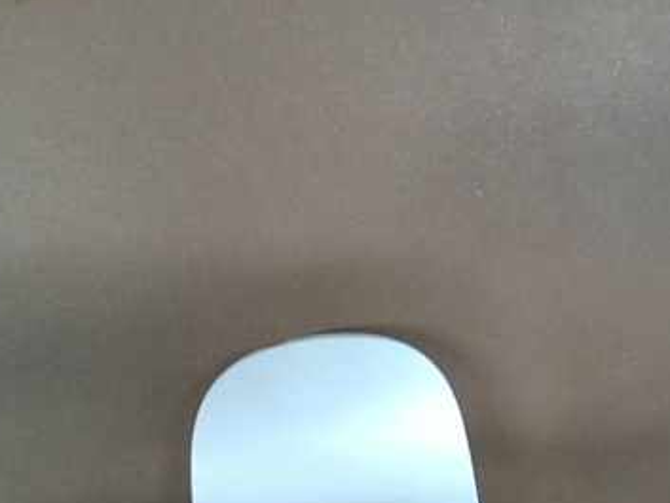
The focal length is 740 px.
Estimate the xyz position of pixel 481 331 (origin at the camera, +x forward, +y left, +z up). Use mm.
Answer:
(160, -32, -18)

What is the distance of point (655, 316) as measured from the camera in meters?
0.159

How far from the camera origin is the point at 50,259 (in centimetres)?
15.9

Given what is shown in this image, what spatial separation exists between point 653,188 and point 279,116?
0.268 ft

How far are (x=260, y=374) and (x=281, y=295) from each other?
0.063 feet

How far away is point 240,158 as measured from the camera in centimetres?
15.7

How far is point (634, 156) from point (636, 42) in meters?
0.024

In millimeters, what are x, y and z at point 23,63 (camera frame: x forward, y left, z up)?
(156, 63, 38)

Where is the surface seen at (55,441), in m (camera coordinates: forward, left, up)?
(0.163, 0.061, -0.042)

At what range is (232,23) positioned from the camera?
155 mm

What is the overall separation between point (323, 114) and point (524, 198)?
0.046m

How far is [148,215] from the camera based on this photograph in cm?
15.8

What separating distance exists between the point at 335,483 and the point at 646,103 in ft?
0.338

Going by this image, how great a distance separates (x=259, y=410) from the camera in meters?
0.148

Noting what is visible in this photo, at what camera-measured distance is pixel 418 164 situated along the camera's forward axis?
15.7 centimetres

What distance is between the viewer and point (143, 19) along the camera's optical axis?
155 millimetres

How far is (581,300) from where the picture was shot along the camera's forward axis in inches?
6.26
